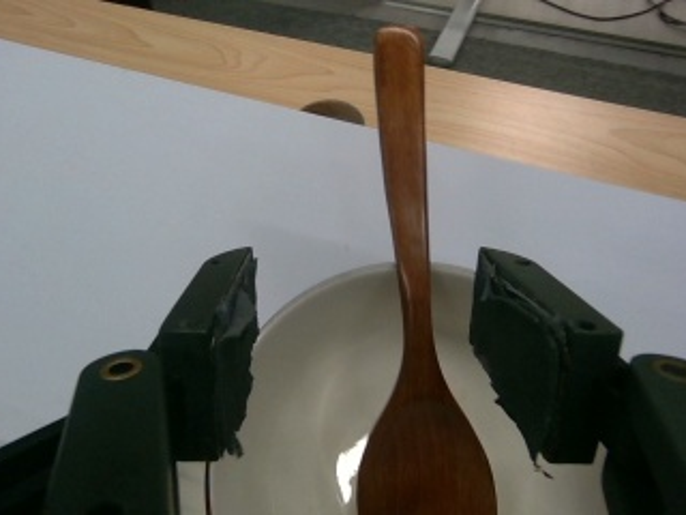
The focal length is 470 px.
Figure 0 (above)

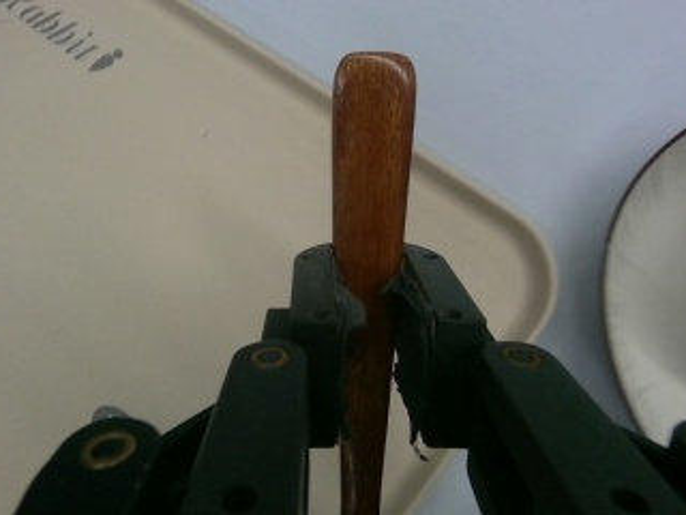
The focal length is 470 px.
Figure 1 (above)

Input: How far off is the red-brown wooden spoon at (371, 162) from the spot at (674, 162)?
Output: 6.4 inches.
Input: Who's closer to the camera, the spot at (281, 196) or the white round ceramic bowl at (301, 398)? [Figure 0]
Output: The white round ceramic bowl at (301, 398).
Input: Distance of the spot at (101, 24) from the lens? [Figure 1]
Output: 9.9 inches.
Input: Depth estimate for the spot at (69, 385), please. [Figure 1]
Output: 8.3 inches.
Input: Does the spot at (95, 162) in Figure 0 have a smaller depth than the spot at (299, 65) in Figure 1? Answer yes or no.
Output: No.
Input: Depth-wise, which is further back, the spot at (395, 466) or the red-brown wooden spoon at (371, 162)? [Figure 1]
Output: The spot at (395, 466).
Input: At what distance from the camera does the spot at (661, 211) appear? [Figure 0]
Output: 10.0 inches.
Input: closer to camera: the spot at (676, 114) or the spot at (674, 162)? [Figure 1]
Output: The spot at (674, 162).
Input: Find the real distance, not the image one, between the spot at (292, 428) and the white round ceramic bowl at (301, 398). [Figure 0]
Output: 0.4 inches.
